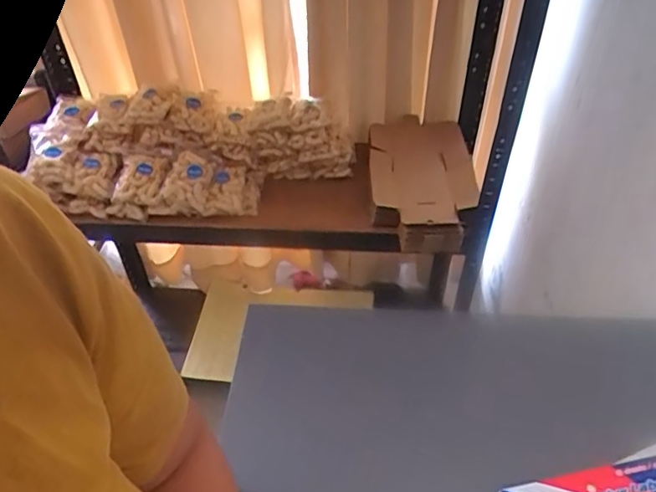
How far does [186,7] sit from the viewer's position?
0.988 m

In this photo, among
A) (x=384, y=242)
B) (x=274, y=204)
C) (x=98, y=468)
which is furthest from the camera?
(x=274, y=204)

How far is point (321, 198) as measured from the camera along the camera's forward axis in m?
1.068

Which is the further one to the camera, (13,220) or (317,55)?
(317,55)

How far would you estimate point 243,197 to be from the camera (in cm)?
100.9

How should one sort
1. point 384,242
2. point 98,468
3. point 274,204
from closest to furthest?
point 98,468 < point 384,242 < point 274,204

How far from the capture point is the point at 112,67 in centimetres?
109.6

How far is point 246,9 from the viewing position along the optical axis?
3.249 ft

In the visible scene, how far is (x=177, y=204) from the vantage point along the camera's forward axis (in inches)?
38.56

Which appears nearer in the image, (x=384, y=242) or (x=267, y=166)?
(x=384, y=242)

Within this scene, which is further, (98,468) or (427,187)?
(427,187)

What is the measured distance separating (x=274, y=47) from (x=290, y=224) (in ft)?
1.064

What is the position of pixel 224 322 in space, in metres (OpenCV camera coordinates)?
(-0.281, 0.208, 1.516)

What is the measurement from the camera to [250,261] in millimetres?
1437

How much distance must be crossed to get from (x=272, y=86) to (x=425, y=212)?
14.91 inches

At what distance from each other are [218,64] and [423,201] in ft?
1.500

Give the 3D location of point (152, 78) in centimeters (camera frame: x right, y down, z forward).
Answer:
(-34.4, -32.9, 109.2)

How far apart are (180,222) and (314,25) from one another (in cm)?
42.5

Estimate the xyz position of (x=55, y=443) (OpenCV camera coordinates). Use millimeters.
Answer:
(-109, 79, 223)

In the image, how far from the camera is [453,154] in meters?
0.958

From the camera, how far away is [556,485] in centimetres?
49.5

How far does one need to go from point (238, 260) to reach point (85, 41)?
613mm

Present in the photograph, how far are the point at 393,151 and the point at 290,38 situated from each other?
0.279 meters
